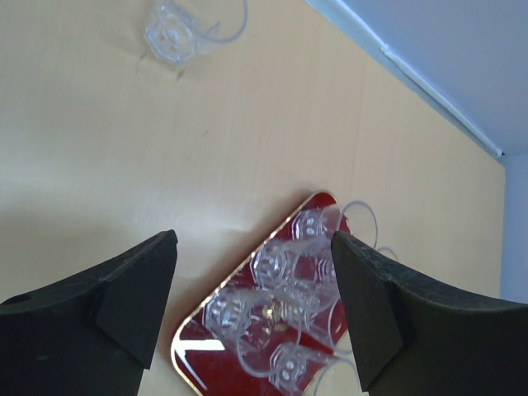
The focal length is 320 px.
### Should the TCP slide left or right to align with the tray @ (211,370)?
left

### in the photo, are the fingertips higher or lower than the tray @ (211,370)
higher

